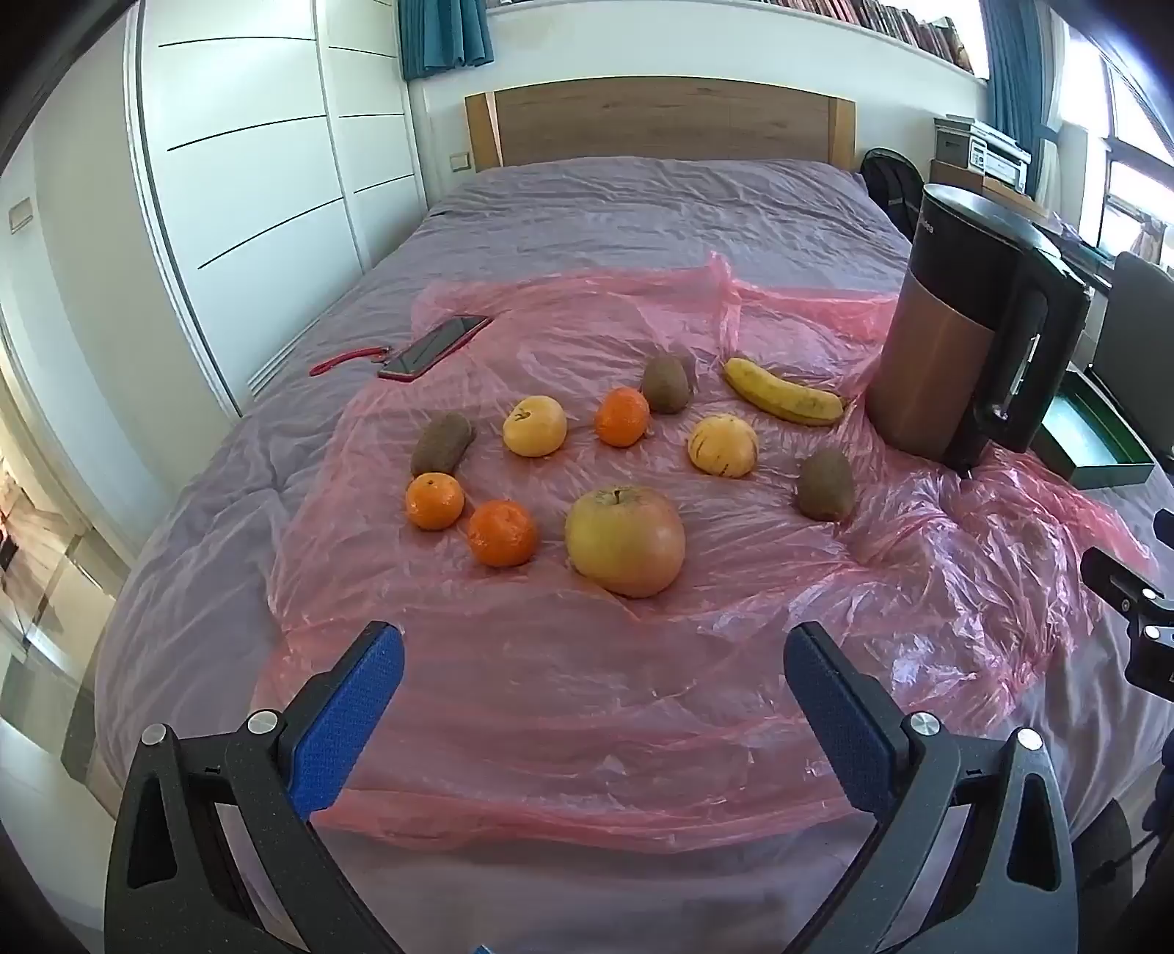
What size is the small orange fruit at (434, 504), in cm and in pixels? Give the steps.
Actual span ≈ 4.3 cm
Edges: (434, 472), (434, 530)
Apparent span = 530 − 472 = 58 px
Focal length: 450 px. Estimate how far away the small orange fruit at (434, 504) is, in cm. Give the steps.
Depth = focal length × actual span / apparent span = 450 × 4.3 / 58 = 33.4 cm
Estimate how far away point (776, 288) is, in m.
0.516
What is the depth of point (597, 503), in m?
0.267
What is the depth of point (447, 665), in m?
0.230
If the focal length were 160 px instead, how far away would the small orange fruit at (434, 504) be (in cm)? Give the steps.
Depth = focal length × actual span / apparent span = 160 × 4.3 / 58 = 11.9 cm
